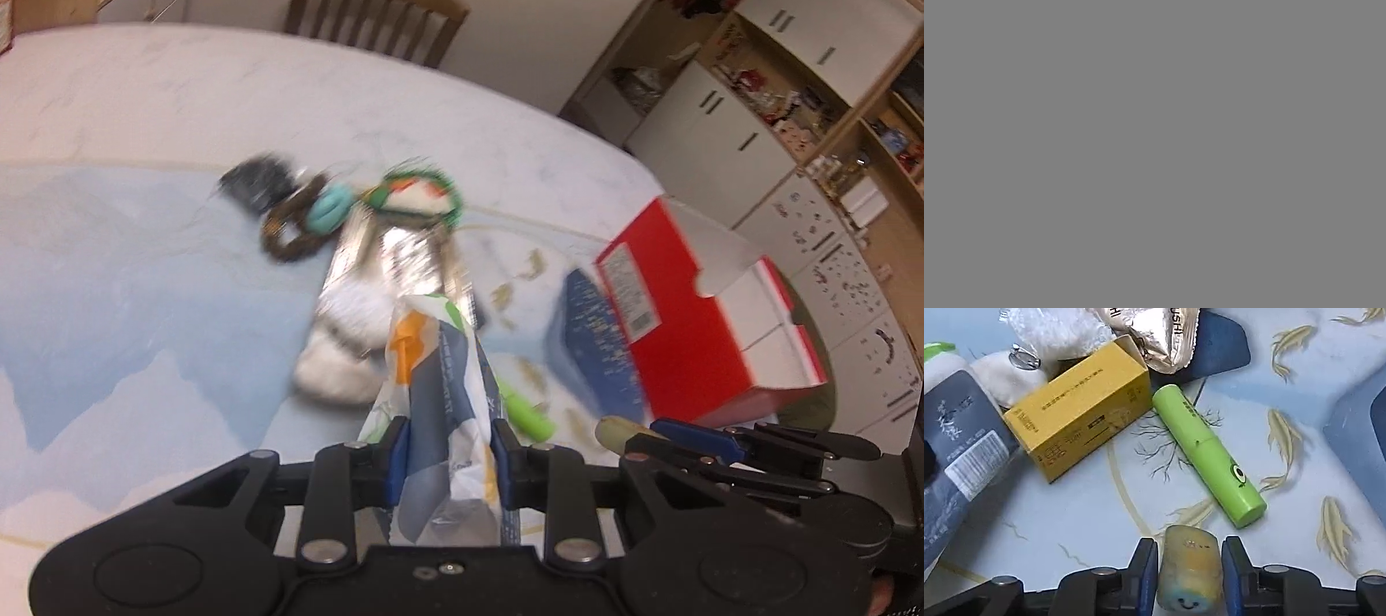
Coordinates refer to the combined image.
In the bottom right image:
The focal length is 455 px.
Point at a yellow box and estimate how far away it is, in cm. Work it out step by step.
Position in the image: (1084, 416)
Edge pixels: (1024, 450), (1143, 365)
Apparent size = √((1143 − 1024)² + (450 − 365)²) = 146 px
Real size ≈ 7.1 cm
Depth = focal length × real size ÷ apparent size = 455 × 7.1 ÷ 146 = 22.1 cm
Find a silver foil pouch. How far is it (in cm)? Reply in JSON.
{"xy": [1148, 310], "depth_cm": 24.8}
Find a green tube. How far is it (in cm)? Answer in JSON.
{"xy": [1209, 456], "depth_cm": 20.7}
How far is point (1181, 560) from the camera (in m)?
0.132
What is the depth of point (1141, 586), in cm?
9.7
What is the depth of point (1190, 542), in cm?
13.9
